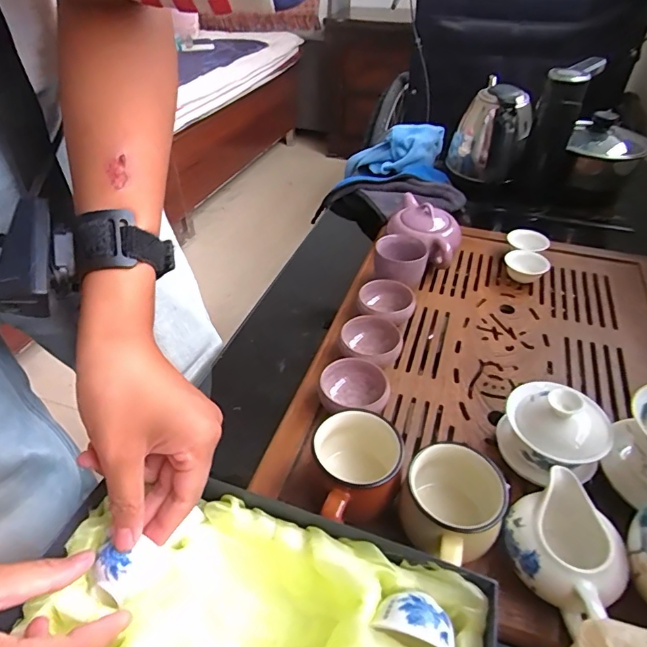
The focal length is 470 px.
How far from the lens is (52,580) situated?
241 millimetres

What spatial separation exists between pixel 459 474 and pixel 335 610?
139mm

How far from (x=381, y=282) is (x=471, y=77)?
836 mm

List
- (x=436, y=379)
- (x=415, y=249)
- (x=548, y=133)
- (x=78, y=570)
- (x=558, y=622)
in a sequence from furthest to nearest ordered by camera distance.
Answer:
(x=548, y=133)
(x=415, y=249)
(x=436, y=379)
(x=558, y=622)
(x=78, y=570)

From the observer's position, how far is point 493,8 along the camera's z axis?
1101 mm

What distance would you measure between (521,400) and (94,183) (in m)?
0.37

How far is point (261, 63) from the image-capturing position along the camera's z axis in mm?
1985

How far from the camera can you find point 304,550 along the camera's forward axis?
0.959 feet

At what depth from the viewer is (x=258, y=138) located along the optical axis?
2.11 metres

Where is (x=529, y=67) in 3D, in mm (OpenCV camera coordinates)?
(462, -574, 1047)

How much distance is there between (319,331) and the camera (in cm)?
53.7

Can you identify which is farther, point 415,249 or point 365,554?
point 415,249

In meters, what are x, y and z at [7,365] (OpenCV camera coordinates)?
(-0.297, 0.039, 0.440)

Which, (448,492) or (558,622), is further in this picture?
(448,492)

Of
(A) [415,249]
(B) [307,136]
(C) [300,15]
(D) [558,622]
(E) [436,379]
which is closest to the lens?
(D) [558,622]

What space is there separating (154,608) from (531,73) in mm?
1206

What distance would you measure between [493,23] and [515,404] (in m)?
1.06

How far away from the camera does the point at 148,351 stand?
0.28m

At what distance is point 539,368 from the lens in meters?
0.51

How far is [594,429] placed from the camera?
387mm

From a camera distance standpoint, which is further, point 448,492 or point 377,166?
point 377,166

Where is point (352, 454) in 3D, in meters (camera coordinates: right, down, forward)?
(0.025, 0.113, 0.405)

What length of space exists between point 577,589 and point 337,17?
2364 mm
